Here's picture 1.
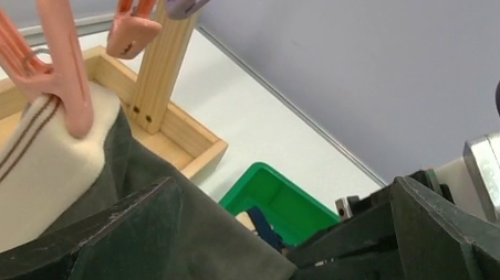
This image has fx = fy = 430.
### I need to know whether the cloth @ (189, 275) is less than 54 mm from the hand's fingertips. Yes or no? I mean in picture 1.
no

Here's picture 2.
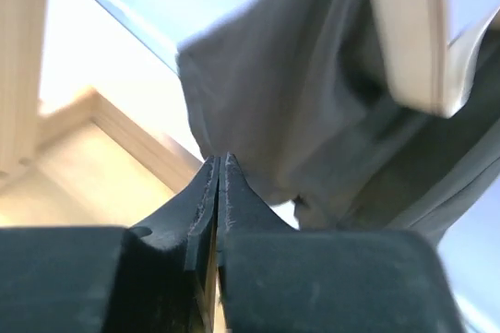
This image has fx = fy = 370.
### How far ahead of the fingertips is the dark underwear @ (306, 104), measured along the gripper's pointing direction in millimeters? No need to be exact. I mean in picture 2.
approx. 83 mm

